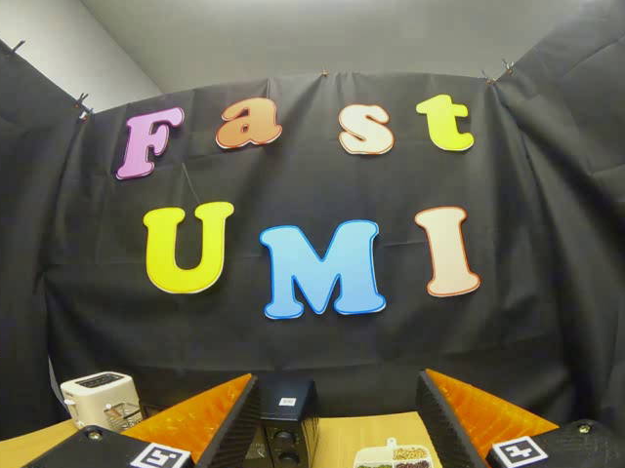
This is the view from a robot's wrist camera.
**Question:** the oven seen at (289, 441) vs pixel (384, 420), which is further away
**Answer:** My answer is pixel (384, 420).

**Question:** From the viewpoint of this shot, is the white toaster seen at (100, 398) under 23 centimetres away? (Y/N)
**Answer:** N

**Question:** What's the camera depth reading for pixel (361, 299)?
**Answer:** Somewhere near 80.6 centimetres.

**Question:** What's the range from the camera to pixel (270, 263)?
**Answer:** Maybe 87.4 centimetres.

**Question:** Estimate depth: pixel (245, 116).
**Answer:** About 102.1 centimetres.

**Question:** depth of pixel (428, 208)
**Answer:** Its depth is about 85.8 centimetres.

